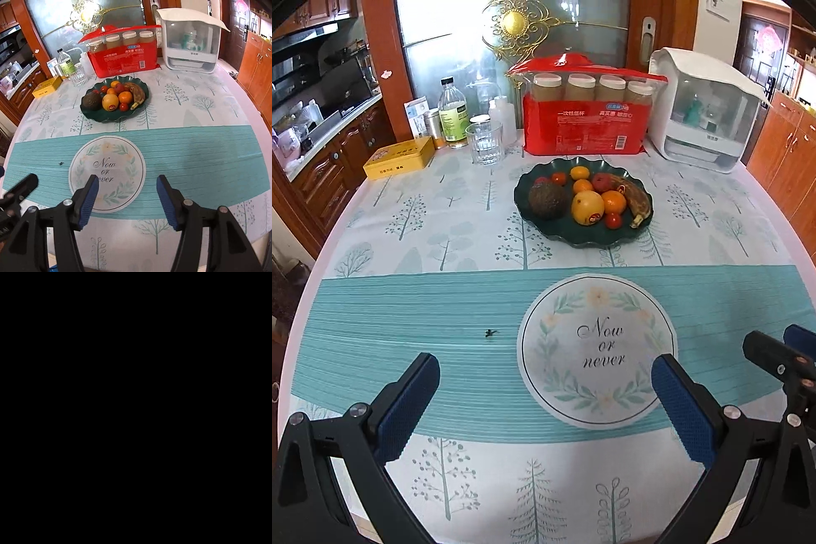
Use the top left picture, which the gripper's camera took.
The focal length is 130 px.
deeper of the yellow tin located at column 47, row 89 and the dark green wavy plate located at column 104, row 116 ... The yellow tin
the dark avocado located at column 91, row 101 observed depth ... 373 millimeters
the sticker located at column 111, row 108 distance from lens ... 380 millimeters
far object pixel column 84, row 184 vs the spotted banana located at column 138, row 95 ... The spotted banana located at column 138, row 95
pixel column 154, row 39 depth ... 411 millimeters
camera depth of the white cup cabinet located at column 190, row 42 ... 394 millimeters
est. distance the white cup cabinet located at column 190, row 42 to the sticker located at column 111, row 108 ... 436 millimeters
Euclidean the dark avocado located at column 91, row 101–the yellow tin located at column 47, row 89 ... 415 millimeters
